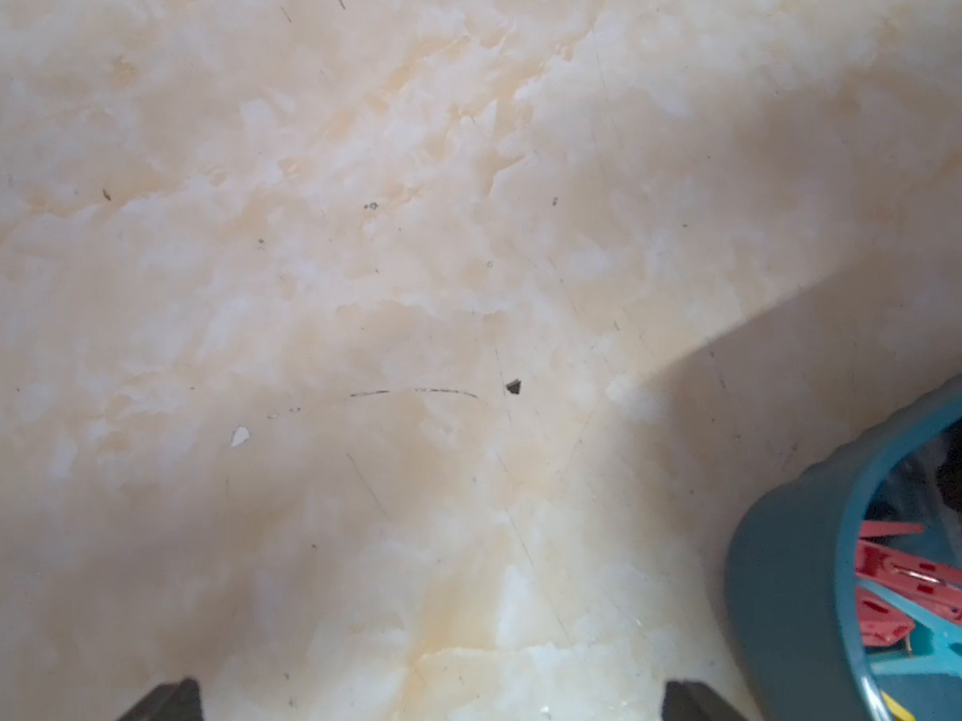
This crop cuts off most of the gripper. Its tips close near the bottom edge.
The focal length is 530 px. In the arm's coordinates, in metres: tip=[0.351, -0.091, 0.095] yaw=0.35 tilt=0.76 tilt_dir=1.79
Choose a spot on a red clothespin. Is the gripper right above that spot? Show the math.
Red clothespin: at (912, 575)
Going straight down, the gripper lands at: (391, 649)
Offset right in the picture ≈ 0.185 m
Offset up in the picture ≈ 0.021 m
Picture right, in the arm's axes = (cos(yaw), sin(yaw)) = (cos(0.35), sin(0.35)) = (0.939, 0.343)
Picture up, in the arm's axes = (-sin(yaw), cos(yaw)) = (-0.343, 0.939)
Move = offset right × picture right + offset up × picture up = 0.185 × (0.939, 0.343) + 0.021 × (-0.343, 0.939) = (0.167, 0.083) m
Goal = tip + move = (0.351, -0.091) + (0.167, 0.083) = (0.518, -0.008) m
Distance to move = √(0.167² + 0.083²) = 0.186 m
Lined up (within 0.02 m)? 0.186 ≥ 0.02, so no
